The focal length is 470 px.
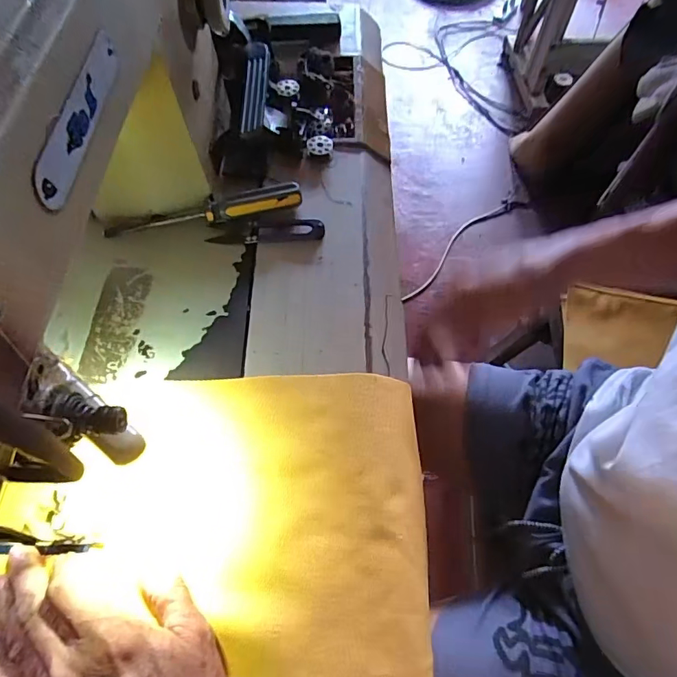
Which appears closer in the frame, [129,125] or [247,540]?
[247,540]

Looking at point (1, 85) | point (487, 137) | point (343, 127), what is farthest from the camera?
point (487, 137)

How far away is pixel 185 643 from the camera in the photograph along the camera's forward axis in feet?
0.775

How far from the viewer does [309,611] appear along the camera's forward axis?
26.6 centimetres

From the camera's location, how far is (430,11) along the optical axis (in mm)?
2019

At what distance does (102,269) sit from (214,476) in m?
0.209

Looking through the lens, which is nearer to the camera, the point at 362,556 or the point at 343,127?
the point at 362,556

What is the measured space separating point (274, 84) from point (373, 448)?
0.404m

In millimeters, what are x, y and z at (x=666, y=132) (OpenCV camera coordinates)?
(541, -340, 768)

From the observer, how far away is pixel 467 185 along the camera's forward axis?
154.7cm

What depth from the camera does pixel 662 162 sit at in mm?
801

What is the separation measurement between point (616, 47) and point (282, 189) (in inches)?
46.57

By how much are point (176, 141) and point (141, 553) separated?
0.295 meters

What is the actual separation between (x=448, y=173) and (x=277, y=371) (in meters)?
1.426

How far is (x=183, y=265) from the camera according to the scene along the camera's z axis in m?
0.398

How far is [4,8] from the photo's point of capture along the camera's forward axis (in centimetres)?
18.3

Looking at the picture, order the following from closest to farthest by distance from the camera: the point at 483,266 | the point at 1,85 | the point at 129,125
the point at 1,85, the point at 129,125, the point at 483,266

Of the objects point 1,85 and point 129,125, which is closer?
point 1,85

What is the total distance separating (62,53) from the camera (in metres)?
0.200

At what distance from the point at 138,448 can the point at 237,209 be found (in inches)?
9.74

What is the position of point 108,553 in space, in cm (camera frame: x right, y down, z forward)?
(-13.9, 13.1, 28.2)

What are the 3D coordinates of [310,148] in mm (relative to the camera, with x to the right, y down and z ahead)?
(-28, -185, 453)

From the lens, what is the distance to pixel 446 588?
69.3 centimetres
